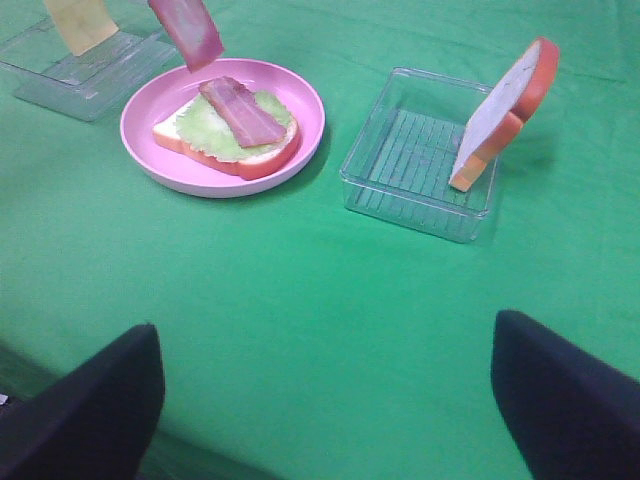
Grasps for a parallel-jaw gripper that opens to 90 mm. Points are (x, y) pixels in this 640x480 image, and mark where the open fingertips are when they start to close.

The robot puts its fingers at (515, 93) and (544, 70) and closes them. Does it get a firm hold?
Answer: No

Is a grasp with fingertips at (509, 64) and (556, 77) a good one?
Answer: Yes

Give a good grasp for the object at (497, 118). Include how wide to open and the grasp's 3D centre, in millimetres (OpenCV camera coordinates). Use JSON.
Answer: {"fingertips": [[487, 77], [574, 90]], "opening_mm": 75, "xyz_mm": [188, -124, 451]}

